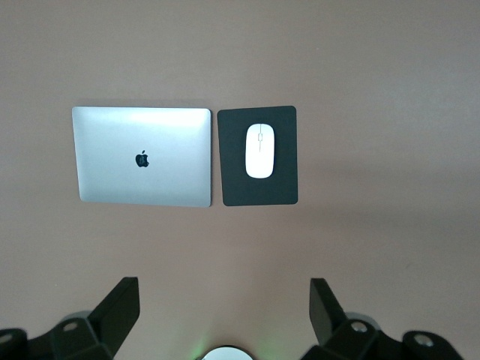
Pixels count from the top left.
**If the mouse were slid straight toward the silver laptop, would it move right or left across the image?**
left

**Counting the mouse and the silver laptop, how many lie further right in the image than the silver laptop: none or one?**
one

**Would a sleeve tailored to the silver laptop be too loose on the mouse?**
yes

